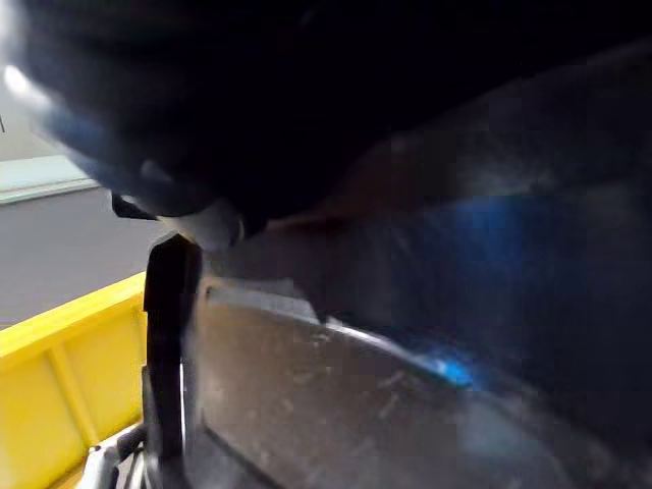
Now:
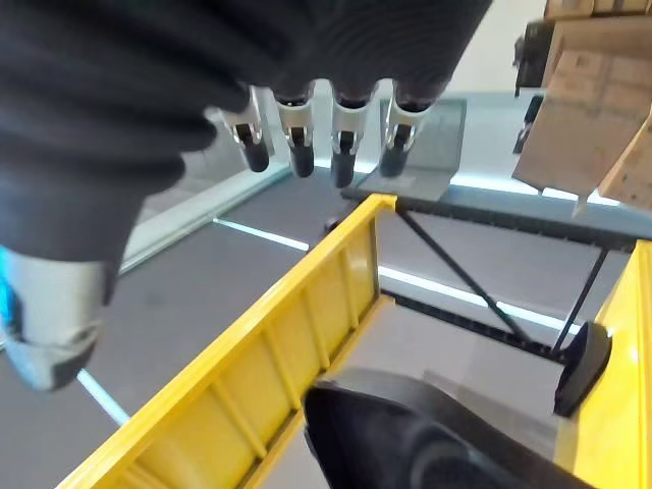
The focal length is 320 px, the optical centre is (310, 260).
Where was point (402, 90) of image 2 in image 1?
moved
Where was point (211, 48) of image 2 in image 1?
on the gripper
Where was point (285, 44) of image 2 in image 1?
on the gripper
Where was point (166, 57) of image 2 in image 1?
on the gripper
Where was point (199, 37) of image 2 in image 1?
on the gripper
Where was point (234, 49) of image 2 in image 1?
on the gripper
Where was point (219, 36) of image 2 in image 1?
on the gripper
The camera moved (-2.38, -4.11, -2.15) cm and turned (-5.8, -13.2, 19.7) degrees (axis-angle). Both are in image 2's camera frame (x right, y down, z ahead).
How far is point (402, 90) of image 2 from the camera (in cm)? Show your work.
Same point in image 1: it moved, so can't triangulate
Estimated depth: about 14.6 cm
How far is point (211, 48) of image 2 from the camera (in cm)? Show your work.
Same point in image 1: it moves with the camera, so can't triangulate
Estimated depth: about 6.3 cm
